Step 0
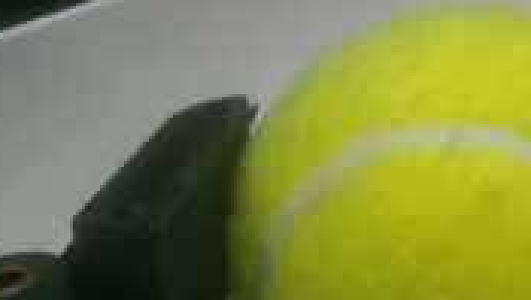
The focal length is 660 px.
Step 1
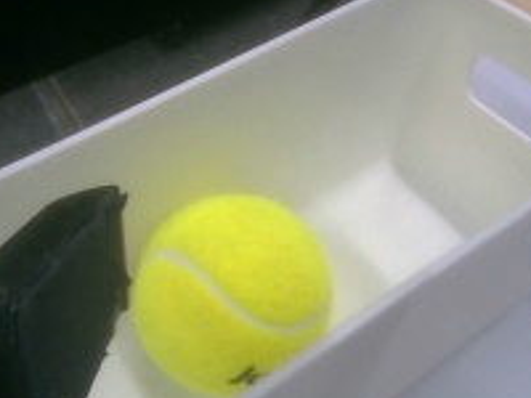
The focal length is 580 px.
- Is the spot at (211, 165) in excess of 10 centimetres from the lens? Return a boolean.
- True
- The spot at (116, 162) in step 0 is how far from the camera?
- Around 24.4 centimetres.
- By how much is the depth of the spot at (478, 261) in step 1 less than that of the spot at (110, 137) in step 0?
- 8.9 centimetres.
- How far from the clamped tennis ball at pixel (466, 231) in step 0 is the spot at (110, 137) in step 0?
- Around 19.4 centimetres.
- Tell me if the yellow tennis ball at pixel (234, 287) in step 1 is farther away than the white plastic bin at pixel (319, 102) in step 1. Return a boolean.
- False
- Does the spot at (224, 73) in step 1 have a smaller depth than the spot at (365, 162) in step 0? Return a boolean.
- False
